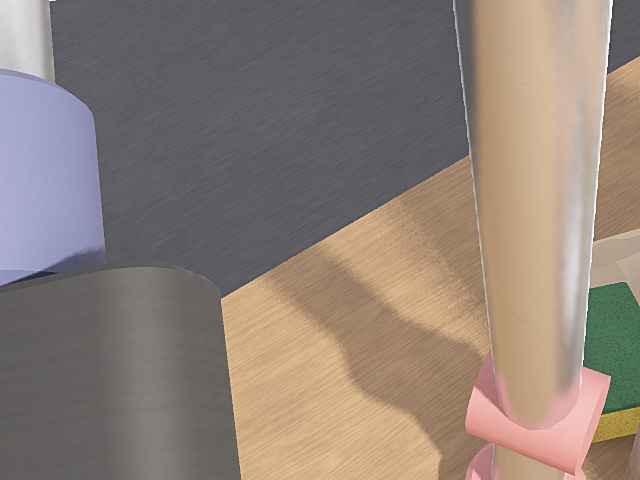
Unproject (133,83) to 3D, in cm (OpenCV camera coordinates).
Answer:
(-44.8, -37.6, 236.9)

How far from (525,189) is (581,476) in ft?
1.14

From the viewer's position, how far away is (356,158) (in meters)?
2.12

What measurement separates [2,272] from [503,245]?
0.704 feet

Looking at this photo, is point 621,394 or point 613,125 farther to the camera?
point 613,125

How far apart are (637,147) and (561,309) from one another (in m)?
0.51

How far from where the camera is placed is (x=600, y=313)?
693 mm

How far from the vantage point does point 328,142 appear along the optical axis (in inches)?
85.24

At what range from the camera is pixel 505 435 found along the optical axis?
53.7 cm

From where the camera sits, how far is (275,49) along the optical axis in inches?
95.10

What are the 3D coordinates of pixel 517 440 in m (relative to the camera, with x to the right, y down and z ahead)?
(0.107, 0.109, 0.534)

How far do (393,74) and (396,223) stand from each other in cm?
153.1

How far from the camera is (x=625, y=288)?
70.6 cm

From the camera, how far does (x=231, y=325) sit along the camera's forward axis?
2.523 feet

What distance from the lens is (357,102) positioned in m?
2.25

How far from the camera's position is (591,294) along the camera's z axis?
0.70 meters

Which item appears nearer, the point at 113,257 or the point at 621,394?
the point at 621,394

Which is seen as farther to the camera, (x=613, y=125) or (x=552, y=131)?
(x=613, y=125)

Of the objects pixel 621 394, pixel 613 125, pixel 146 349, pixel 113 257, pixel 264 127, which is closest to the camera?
pixel 146 349

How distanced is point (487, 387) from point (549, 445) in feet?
0.14

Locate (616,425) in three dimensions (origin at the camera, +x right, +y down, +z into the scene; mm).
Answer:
(198, 124, 657)

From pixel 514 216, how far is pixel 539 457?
234 mm

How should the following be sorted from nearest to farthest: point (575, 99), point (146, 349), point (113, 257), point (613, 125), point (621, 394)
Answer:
point (146, 349) → point (575, 99) → point (621, 394) → point (613, 125) → point (113, 257)
